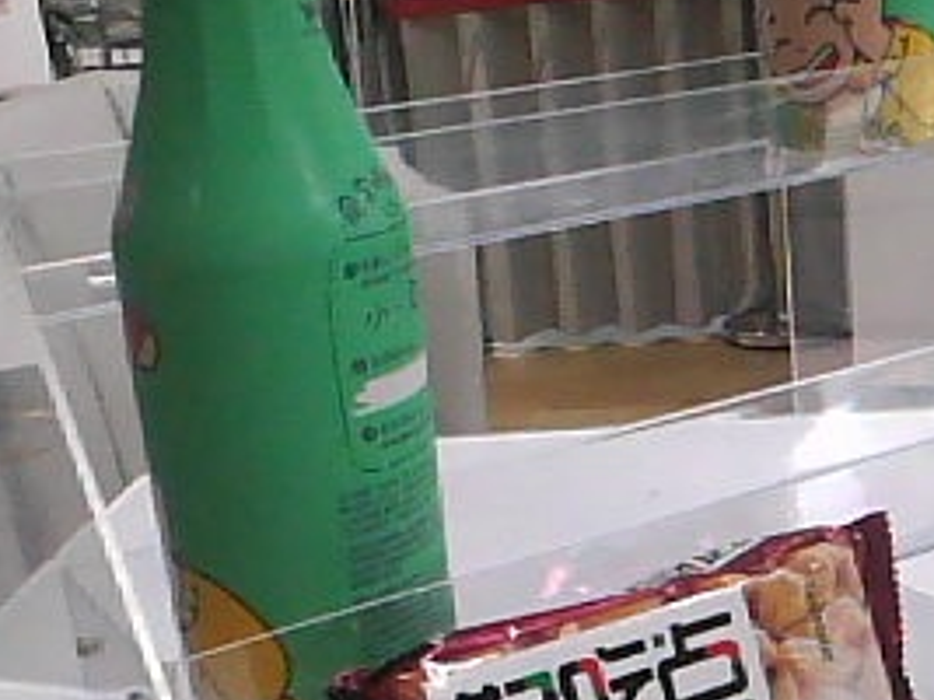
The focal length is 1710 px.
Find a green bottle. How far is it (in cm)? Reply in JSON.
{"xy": [260, 288], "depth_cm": 36.1}
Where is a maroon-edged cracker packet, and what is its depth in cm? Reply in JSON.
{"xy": [725, 677], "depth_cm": 38.8}
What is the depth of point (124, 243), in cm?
37.2
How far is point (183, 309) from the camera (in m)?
0.36
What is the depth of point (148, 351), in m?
0.38
